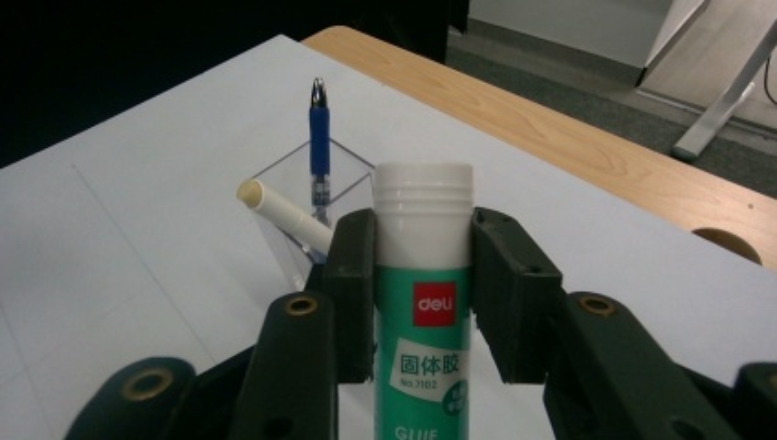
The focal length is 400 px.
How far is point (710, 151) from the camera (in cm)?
121.7
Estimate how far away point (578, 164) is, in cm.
37.5
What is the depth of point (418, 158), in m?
0.369
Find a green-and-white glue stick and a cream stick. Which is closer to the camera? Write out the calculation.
Green-and-white glue stick: at (422, 303), depth ≈ 8.3 cm
Cream stick: at (283, 219), depth ≈ 18.1 cm
Depths: 8.3 < 18.1
Answer: green-and-white glue stick
